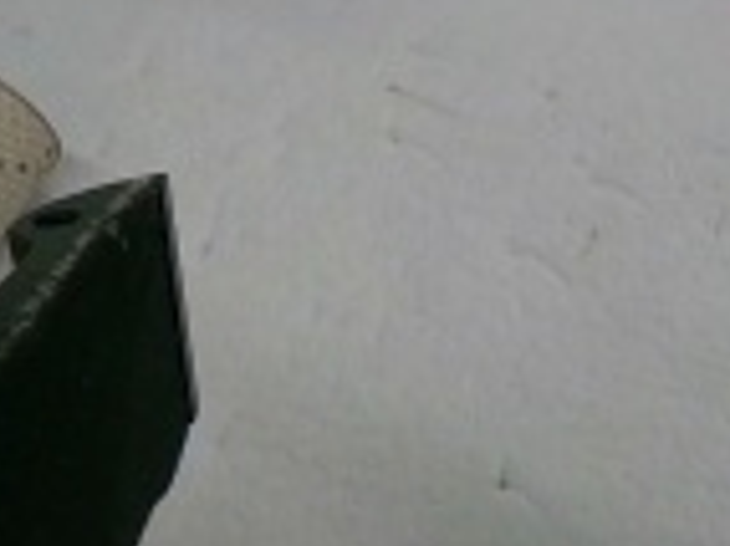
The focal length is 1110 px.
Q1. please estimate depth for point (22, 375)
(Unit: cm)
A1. 8.1 cm

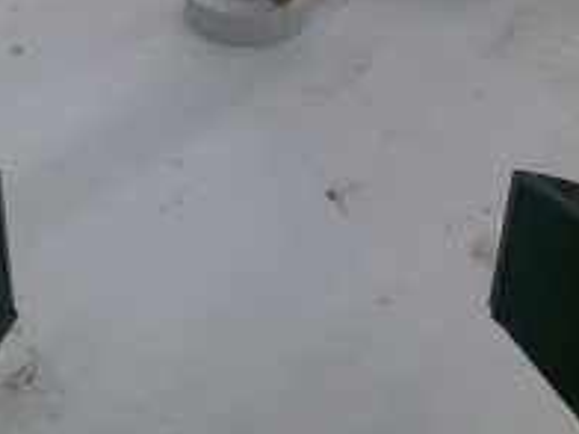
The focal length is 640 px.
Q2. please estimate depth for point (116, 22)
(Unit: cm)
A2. 28.8 cm

